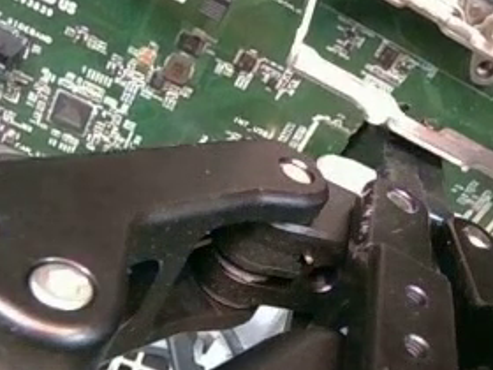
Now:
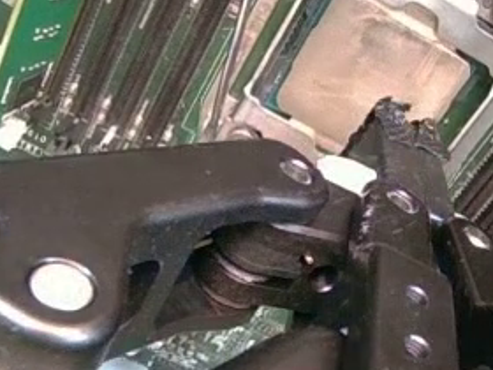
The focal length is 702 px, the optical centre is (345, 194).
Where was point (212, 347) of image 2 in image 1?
hidden
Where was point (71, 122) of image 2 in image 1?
out of view
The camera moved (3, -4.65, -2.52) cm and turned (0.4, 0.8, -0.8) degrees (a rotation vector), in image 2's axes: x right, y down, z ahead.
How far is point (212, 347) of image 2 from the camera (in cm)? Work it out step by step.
Match in image 1: hidden, so can't triangulate
Depth ≈ 25.5 cm
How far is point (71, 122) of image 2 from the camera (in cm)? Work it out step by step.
Match in image 1: out of view, so can't triangulate
Depth ≈ 19.9 cm
